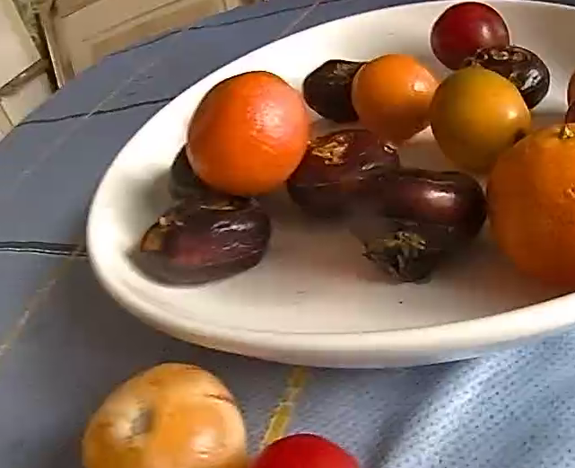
**Question:** distance from camera to point column 326, row 391, in cm? Tell me briefly.
**Answer:** Roughly 15.3 cm from the viewpoint.

**Question:** Let me check the distance from point column 482, row 113 to point column 326, row 391. (Unit: cm) Answer in a sentence.
**Answer:** The distance is about 10.7 cm.

**Question:** Depth order question: does point column 158, row 209 come after point column 482, row 113 going away from the camera? Answer yes or no.
**Answer:** yes

**Question:** Please tell me the depth of point column 439, row 319 as seen from the camera. (Unit: cm) Answer in a sentence.
**Answer:** It's 14.7 cm away.

**Question:** Distance from camera to point column 377, row 449: does it exceed 6 cm? Answer yes or no.
**Answer:** yes

**Question:** Tell me how far it is between point column 439, row 319 and point column 377, row 449. (Unit: cm) Answer in a sentence.
**Answer:** It comes to 4.0 cm.

